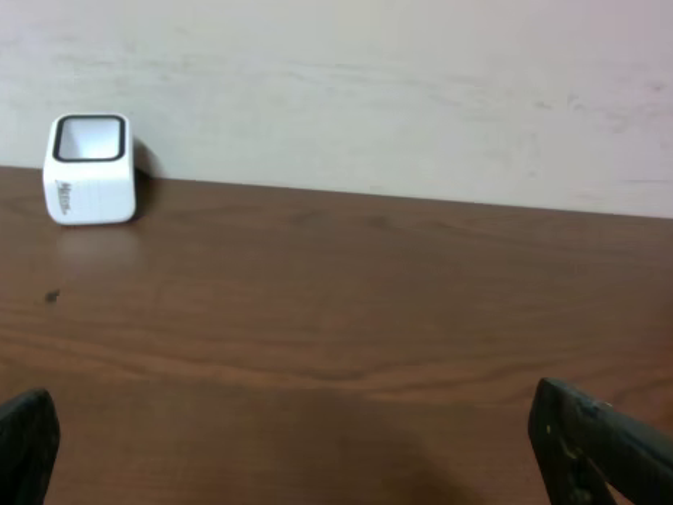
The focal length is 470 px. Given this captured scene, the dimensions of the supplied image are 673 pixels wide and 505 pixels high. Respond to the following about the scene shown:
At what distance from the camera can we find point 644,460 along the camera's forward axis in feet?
0.228

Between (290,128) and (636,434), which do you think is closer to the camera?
(636,434)

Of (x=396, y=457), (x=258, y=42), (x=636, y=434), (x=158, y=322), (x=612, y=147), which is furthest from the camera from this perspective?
(x=612, y=147)

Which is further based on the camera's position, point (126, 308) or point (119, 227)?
point (119, 227)

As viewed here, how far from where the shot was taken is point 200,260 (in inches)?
17.18

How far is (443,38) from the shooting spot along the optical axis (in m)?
0.522

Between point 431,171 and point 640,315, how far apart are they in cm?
26.6

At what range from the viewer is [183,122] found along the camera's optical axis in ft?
1.814

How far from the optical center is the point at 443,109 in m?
0.562

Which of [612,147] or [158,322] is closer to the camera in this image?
[158,322]

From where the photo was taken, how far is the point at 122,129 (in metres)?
0.489

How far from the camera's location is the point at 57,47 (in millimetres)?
501

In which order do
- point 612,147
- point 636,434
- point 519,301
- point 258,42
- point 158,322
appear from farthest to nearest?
point 612,147 → point 258,42 → point 519,301 → point 158,322 → point 636,434

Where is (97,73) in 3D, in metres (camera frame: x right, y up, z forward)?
(-0.277, 0.209, 0.518)

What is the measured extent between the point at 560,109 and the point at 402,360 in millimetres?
383

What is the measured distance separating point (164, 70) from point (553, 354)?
1.592 feet

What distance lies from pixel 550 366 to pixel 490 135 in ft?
1.002

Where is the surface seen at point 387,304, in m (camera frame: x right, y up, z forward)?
(0.043, -0.045, 0.415)

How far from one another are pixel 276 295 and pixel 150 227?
173 millimetres

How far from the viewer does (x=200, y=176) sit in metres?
0.589

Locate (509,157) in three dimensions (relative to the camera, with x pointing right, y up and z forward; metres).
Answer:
(0.208, 0.115, 0.596)

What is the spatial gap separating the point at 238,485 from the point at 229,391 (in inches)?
2.69

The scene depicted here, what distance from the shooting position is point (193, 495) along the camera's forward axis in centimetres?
24.4
